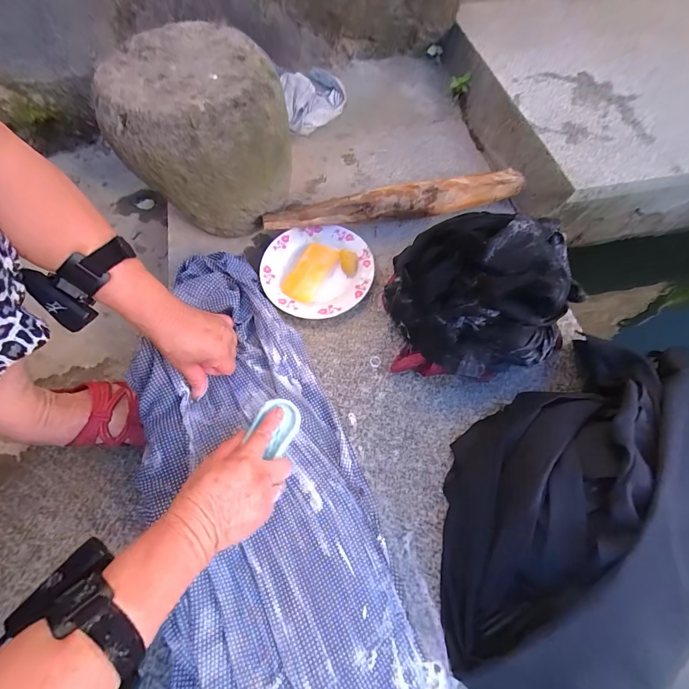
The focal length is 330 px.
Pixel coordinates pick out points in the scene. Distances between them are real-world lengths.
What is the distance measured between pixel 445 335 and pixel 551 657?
1.026ft

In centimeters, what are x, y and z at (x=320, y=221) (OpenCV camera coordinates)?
(-3.9, -19.7, 52.2)

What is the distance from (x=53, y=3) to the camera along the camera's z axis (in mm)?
577

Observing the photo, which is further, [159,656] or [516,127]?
[516,127]

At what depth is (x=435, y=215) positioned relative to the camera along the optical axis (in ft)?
1.791

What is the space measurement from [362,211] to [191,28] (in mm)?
310

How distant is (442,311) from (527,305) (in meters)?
0.089

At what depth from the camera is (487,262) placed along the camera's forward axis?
1.169 feet

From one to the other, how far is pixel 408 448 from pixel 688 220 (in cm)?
79.0

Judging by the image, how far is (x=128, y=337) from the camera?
601mm

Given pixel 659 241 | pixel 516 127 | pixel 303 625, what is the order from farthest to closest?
pixel 659 241 → pixel 516 127 → pixel 303 625

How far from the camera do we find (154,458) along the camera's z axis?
0.399 meters

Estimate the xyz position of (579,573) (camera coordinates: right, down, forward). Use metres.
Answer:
(0.205, 0.200, 0.285)

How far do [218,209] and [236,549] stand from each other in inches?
17.16

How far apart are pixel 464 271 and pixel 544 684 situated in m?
0.385

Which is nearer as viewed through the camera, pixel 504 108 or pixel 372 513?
pixel 372 513

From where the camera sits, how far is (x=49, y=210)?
11.75 inches

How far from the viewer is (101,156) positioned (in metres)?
0.740

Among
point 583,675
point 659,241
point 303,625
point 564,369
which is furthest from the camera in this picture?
point 659,241

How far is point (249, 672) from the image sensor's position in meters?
0.326

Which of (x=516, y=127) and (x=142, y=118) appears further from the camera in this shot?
(x=516, y=127)

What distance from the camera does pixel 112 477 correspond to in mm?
476

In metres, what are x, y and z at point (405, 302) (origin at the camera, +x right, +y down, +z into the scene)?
(0.084, -0.057, 0.445)
